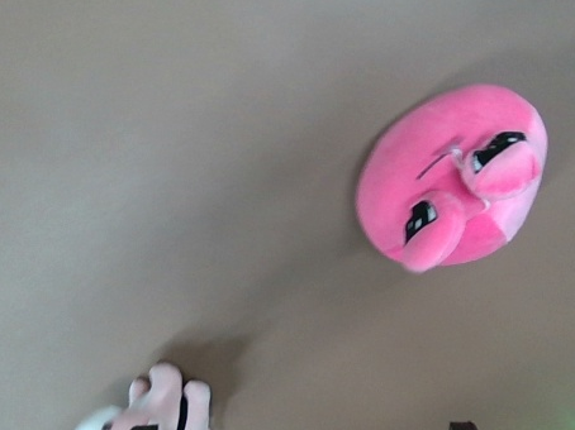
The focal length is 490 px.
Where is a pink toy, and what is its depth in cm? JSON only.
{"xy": [451, 177], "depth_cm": 38.5}
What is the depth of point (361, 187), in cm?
47.8
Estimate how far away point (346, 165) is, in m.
0.531
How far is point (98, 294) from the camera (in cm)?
62.4
